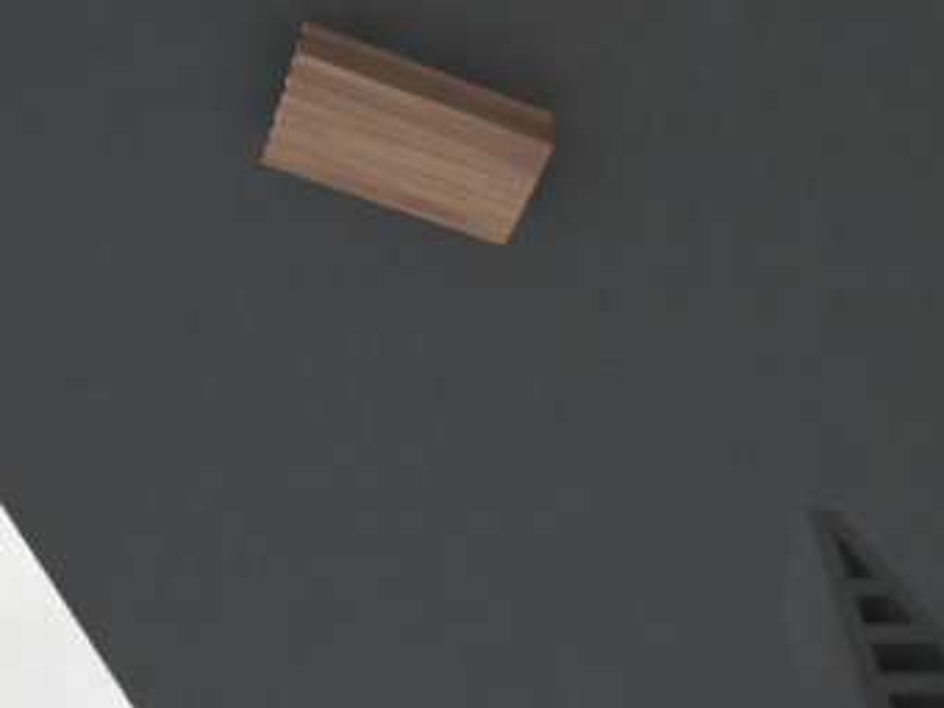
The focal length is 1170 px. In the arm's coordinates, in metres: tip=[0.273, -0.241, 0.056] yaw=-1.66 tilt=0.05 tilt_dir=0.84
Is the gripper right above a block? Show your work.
Block: at (409, 137)
Where the gripper would land: (393, 40)
Error right in the image ~ 0.004 m
Error up in the image ~ -0.014 m
Image right, in the arm's axes = (cos(yaw), sin(yaw)) = (cos(-1.66), sin(-1.66)) = (-0.089, -0.996)
Image up, in the arm's axes = (-sin(yaw), cos(yaw)) = (0.996, -0.089)
Move = error right * image right + error up * image up = 0.004 * (-0.089, -0.996) + (-0.014) * (0.996, -0.089) = (-0.014, -0.003) m
New position = tip + move = (0.273, -0.241) + (-0.014, -0.003) = (0.259, -0.244) m
Length of the move = sqrt((-0.014)**2 + (-0.003)**2) = 0.014 m
Lined up (within 0.02 m)? 0.014 < 0.02, so yes
